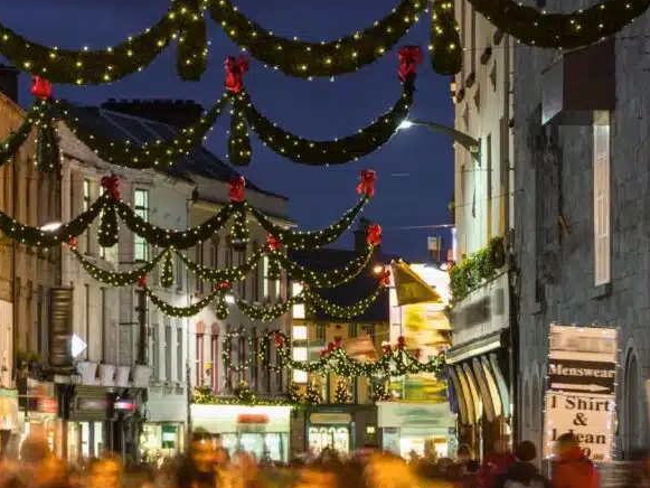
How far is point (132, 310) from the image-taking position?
69.4m

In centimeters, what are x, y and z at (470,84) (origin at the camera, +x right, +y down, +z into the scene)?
(299, -328, 4474)

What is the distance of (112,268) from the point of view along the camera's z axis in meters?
66.9

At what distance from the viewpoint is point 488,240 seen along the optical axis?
40.2 m

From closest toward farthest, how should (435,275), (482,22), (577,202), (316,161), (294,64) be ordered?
1. (294,64)
2. (316,161)
3. (577,202)
4. (482,22)
5. (435,275)

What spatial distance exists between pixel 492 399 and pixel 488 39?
6.78 meters

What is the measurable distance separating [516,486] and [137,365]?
52.1 metres

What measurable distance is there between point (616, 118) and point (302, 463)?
6.64 metres

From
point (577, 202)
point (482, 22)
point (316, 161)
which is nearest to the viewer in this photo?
point (316, 161)

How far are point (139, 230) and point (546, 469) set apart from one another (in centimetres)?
815

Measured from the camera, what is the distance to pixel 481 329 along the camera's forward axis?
40292mm

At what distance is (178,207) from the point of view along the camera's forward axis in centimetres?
7549

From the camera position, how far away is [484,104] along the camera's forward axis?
41425 mm

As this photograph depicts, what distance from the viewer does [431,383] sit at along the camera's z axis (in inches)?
2782

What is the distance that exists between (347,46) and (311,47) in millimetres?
325

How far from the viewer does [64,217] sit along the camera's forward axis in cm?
6101

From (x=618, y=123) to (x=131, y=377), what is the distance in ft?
150

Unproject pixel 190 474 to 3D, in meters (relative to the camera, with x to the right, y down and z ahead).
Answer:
(-0.94, 1.62, 15.19)

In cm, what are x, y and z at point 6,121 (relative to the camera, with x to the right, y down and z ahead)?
(-787, -303, 5319)

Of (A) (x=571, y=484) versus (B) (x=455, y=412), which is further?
(B) (x=455, y=412)

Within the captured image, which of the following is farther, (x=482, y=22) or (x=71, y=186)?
(x=71, y=186)

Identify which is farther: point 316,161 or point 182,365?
point 182,365

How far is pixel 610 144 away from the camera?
83.3ft
